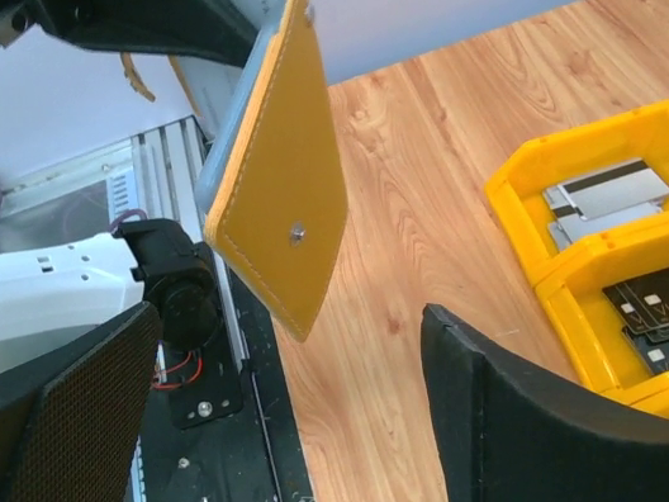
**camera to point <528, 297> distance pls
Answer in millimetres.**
525 millimetres.

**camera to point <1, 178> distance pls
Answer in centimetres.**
71.4 centimetres.

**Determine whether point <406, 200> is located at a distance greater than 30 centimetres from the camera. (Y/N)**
Y.

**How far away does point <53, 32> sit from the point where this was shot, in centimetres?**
19.0 centimetres.

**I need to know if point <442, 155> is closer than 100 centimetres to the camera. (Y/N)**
Y.

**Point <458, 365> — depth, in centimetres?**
11.2 centimetres.

